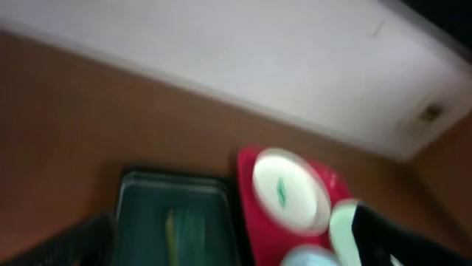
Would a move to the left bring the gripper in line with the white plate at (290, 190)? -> No
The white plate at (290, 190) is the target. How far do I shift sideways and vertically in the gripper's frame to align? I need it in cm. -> Right by 11.4 cm / down by 26.2 cm
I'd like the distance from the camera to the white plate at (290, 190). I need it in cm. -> 51.3 cm
